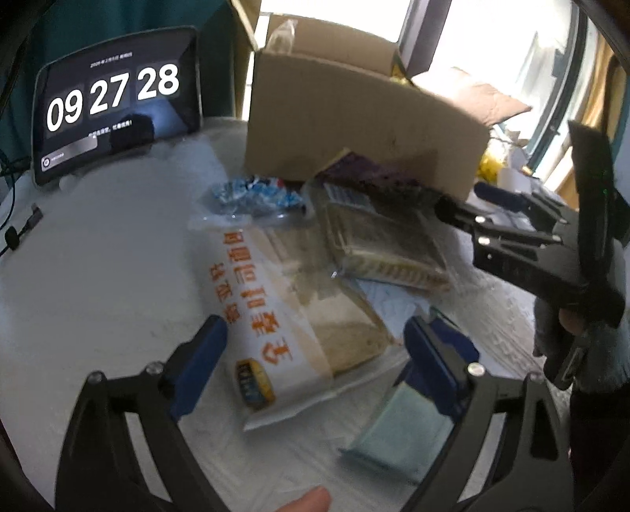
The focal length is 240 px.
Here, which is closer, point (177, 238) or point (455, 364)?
point (455, 364)

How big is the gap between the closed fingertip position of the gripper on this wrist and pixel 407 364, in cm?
7.5

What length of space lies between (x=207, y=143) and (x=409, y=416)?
34.7cm

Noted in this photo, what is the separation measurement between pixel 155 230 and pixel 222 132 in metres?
0.209

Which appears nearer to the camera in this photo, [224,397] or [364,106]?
[224,397]

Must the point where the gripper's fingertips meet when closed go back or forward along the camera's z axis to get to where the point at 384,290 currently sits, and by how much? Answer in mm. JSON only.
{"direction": "forward", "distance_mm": 48}

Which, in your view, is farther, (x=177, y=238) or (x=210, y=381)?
(x=177, y=238)

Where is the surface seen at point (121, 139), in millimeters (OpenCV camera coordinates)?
(-233, -141, 200)

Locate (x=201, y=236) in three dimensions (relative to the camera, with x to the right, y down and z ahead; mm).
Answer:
(-87, -14, 174)

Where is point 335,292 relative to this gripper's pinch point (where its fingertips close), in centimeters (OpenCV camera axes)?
(1.5, -1.2, 1.0)

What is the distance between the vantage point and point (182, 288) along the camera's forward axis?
0.143 meters

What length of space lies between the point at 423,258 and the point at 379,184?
0.081 m

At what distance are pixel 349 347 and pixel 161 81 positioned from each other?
13.91 inches

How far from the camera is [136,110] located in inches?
7.78

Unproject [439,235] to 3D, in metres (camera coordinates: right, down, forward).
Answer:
(0.144, -0.021, 0.245)

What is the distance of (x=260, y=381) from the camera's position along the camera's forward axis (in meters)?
0.094

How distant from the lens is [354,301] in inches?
5.59

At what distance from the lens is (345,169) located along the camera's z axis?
19.5 cm

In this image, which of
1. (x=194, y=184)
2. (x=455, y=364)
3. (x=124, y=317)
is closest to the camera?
(x=455, y=364)

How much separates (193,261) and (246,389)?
4.05 inches

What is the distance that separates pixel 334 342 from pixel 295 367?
0.025 meters

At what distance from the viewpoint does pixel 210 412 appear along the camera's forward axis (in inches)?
3.94

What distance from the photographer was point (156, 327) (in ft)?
0.397

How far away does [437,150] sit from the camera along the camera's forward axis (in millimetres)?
201

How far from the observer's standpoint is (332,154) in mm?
190

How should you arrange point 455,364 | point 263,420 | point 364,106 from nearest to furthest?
point 455,364 < point 263,420 < point 364,106

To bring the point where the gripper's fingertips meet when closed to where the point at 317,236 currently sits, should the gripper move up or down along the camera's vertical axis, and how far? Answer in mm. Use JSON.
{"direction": "up", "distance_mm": 47}
